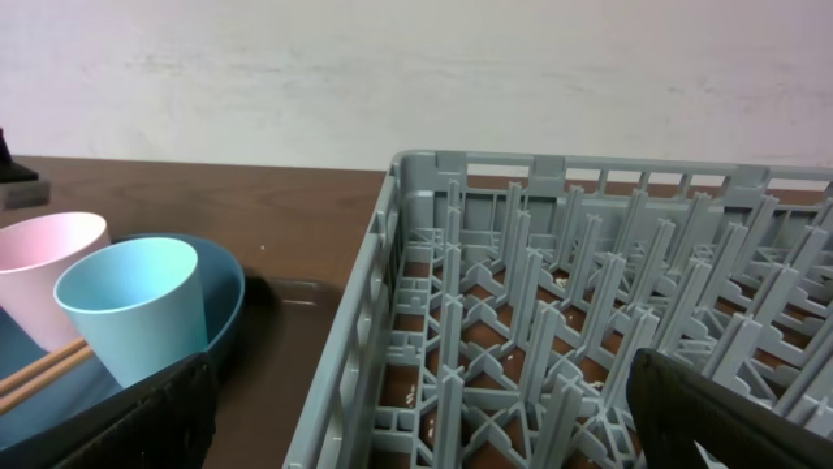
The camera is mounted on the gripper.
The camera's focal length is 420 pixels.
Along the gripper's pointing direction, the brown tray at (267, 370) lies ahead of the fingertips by 6 inches.
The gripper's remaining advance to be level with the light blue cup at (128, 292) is 7 inches.
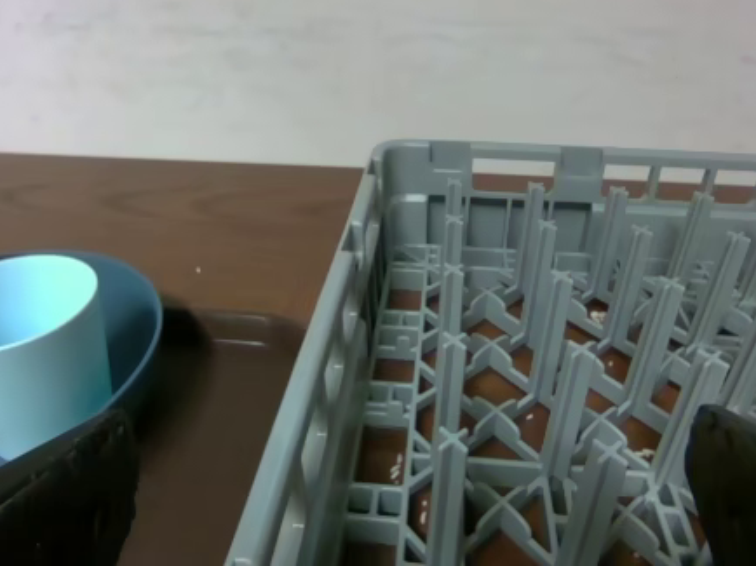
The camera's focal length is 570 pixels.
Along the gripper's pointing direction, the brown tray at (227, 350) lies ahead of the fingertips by 9 inches.
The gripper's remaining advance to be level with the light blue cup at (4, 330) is 7 inches.
